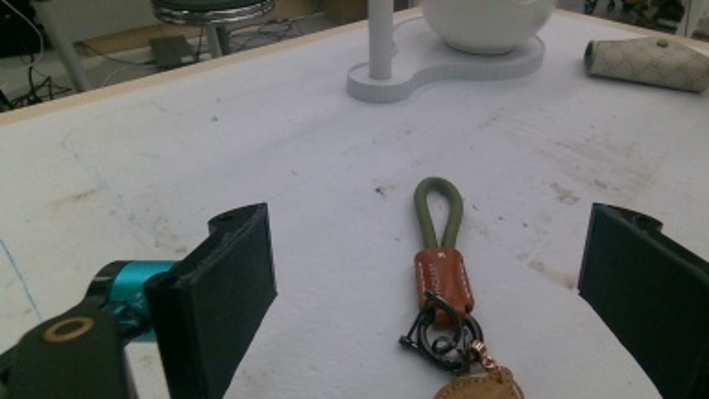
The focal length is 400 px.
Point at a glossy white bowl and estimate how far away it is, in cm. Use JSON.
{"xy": [482, 26], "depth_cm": 36.3}
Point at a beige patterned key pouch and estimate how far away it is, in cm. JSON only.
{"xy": [648, 60], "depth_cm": 38.2}
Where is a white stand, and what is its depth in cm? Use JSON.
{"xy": [381, 84], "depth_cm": 33.7}
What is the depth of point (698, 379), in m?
0.068
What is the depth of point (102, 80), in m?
1.801
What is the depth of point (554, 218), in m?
0.237
